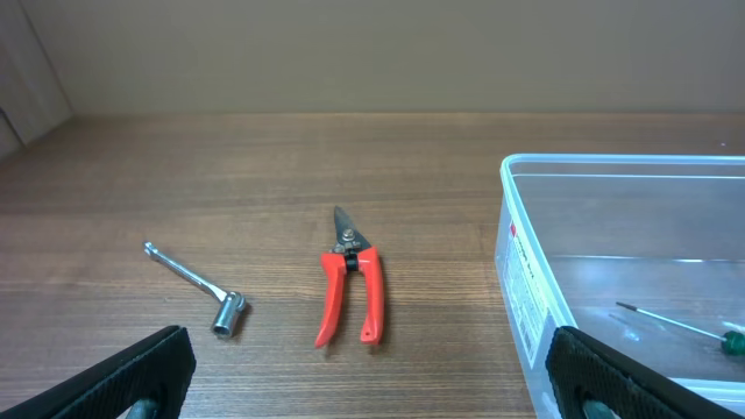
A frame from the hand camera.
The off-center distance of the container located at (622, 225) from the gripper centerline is 206 mm right.
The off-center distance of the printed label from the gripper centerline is 89 mm right.
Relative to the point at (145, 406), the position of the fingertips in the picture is higher.
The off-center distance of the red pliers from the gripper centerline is 19 mm left.
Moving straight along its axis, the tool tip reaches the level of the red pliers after 216 mm.
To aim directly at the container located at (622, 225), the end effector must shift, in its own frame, down.
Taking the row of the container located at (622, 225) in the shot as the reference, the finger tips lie below it.
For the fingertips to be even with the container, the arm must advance 204 mm.
